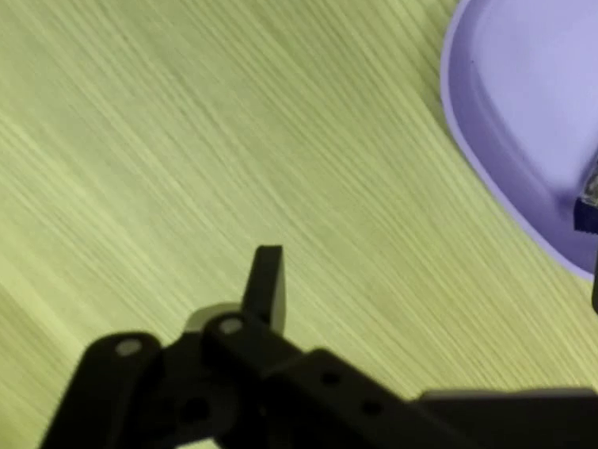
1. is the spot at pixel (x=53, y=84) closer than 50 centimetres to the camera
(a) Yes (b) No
(a) Yes
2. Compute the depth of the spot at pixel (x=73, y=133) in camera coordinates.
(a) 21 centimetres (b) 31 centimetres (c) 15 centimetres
(b) 31 centimetres
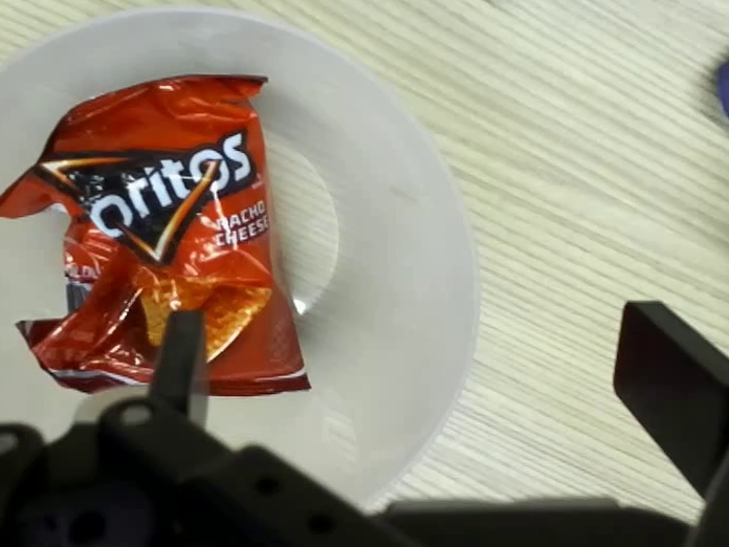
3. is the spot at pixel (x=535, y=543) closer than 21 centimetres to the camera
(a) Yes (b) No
(a) Yes
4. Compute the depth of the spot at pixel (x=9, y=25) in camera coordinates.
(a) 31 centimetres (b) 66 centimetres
(a) 31 centimetres
